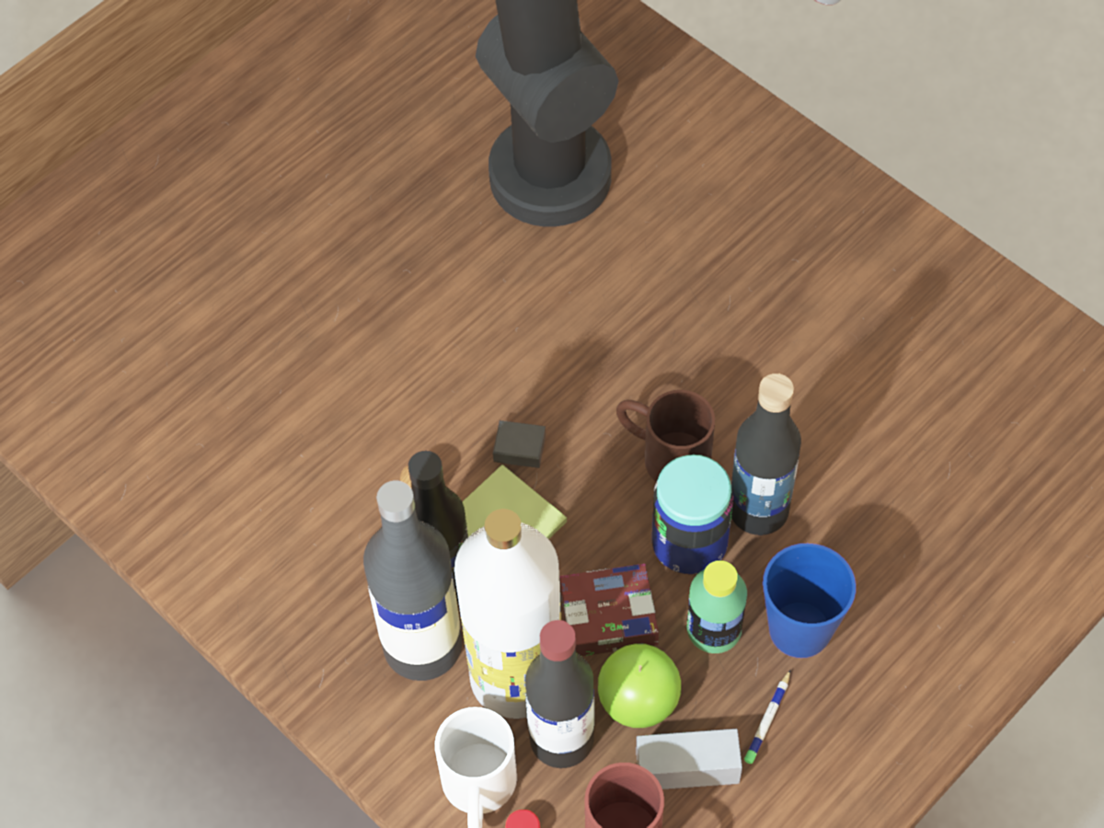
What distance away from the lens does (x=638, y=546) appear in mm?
1991

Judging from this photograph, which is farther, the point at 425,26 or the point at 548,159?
the point at 425,26

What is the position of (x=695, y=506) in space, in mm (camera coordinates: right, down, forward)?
(133, 86, 1880)

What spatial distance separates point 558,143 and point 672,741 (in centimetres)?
64.3

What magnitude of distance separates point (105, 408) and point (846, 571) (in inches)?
30.53

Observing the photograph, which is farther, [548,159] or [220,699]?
[220,699]

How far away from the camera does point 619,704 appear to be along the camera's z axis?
1.849 meters

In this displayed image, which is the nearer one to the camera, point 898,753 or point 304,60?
point 898,753

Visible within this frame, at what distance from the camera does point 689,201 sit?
7.216 feet

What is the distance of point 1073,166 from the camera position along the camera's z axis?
3.026m

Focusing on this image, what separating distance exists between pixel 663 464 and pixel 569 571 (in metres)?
0.140

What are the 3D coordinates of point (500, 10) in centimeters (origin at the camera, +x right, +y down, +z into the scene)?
(-5.0, -38.7, 195.0)

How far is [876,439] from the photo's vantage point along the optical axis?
204.6cm

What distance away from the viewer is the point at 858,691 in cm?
191.0

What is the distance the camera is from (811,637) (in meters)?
1.865

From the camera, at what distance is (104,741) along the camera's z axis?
8.524ft

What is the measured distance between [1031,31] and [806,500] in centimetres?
142.0

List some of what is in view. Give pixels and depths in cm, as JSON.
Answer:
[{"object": "bottle", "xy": [717, 608], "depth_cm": 185.8}]
